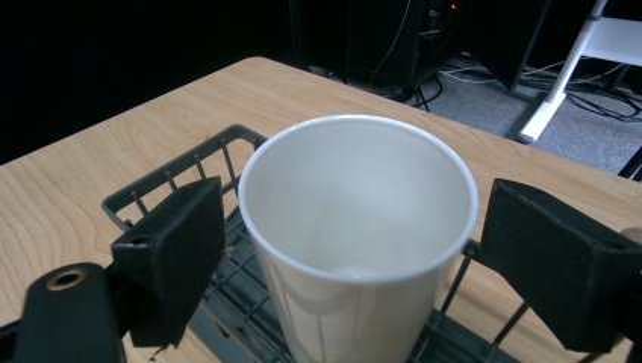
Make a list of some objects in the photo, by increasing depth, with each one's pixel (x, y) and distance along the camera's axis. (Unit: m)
white cup: [356, 224], 0.153 m
white metal stand: [615, 40], 1.277 m

